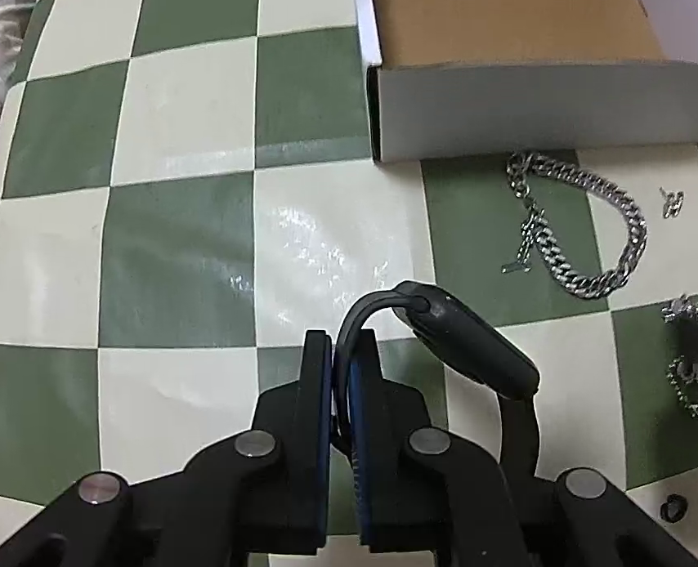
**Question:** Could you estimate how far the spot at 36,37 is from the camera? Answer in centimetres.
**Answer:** approximately 25.3 centimeters

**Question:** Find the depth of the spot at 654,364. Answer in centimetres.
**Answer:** approximately 18.9 centimeters

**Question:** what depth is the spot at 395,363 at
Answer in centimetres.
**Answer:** approximately 19.8 centimeters

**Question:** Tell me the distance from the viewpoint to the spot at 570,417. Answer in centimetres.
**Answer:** approximately 18.8 centimeters

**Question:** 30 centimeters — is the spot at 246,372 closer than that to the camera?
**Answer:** yes

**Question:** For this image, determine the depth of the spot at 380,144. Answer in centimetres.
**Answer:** approximately 20.1 centimeters

